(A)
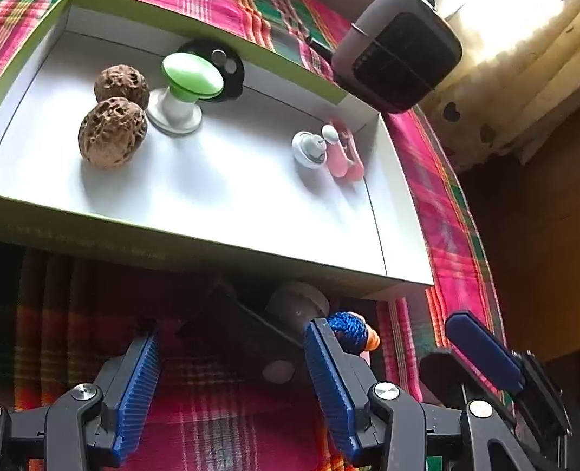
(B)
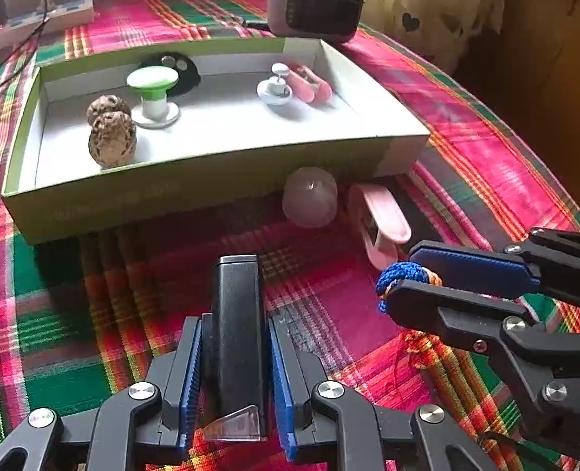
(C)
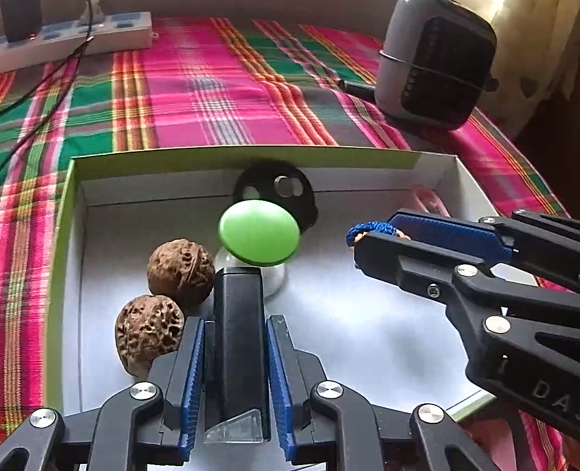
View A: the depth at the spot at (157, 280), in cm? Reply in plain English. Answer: Roughly 12.7 cm.
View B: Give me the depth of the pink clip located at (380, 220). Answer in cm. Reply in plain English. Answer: The pink clip located at (380, 220) sits about 15.5 cm away.
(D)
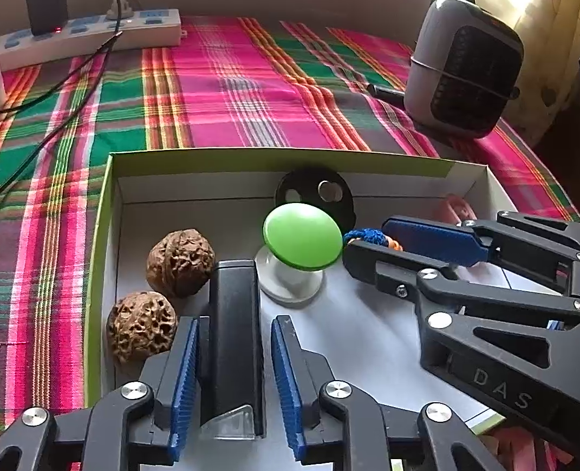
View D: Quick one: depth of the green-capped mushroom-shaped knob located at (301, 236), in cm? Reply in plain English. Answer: The depth is 13.3 cm.
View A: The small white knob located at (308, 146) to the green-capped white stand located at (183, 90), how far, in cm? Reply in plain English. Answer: The distance is about 8.9 cm.
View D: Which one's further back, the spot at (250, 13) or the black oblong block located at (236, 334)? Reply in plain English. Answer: That would be the spot at (250, 13).
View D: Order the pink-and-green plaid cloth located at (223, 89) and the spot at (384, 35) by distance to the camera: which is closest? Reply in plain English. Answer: That's the pink-and-green plaid cloth located at (223, 89).
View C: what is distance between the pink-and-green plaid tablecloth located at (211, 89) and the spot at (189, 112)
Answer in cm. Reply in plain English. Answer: They're about 4.2 cm apart.
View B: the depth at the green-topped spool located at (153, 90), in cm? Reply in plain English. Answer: That's 17.4 cm.
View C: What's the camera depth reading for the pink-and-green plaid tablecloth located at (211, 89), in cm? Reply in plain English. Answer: Roughly 25.3 cm from the viewpoint.
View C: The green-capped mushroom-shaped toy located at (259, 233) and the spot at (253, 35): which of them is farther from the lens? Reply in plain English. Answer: The spot at (253, 35) is deeper.
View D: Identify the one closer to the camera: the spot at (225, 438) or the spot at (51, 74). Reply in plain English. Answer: The spot at (225, 438) is in front.
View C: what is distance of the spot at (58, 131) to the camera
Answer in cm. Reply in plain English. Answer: Estimated at 18.5 cm.
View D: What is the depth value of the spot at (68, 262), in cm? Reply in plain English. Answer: The camera is 13.2 cm from the spot at (68, 262).
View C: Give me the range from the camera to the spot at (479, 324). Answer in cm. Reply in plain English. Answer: 8.0 cm, roughly.
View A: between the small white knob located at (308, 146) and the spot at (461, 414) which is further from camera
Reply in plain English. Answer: The small white knob located at (308, 146), it's more distant.
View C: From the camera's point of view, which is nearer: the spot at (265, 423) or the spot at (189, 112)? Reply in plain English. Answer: The spot at (265, 423) is nearer the lens.
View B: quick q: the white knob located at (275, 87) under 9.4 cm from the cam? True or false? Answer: false
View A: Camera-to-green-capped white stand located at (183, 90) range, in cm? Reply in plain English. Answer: Estimated at 13.8 cm.
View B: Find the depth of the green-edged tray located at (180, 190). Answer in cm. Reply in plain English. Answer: Roughly 14.4 cm.
